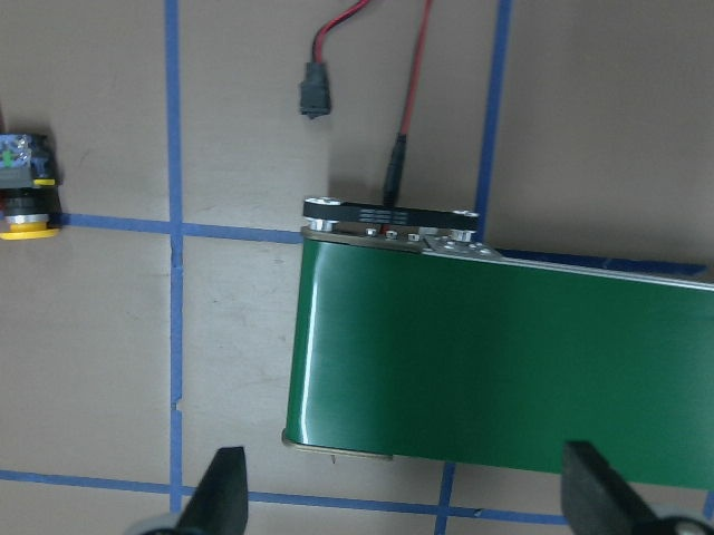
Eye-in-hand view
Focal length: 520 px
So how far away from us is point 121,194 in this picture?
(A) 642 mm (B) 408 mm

(B) 408 mm

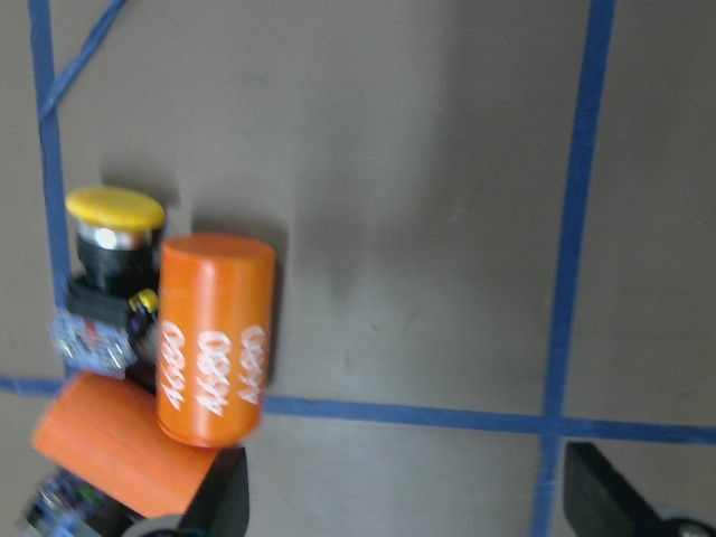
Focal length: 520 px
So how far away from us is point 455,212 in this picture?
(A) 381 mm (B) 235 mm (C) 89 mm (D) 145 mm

(B) 235 mm

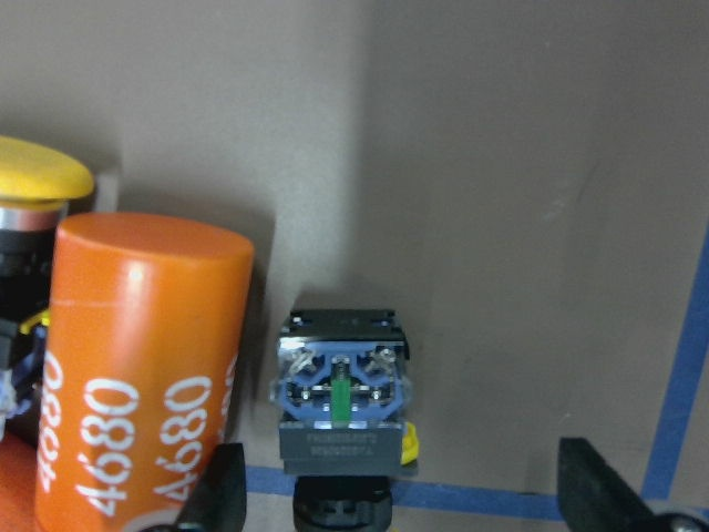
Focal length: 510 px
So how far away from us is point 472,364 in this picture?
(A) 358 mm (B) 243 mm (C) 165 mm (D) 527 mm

(C) 165 mm

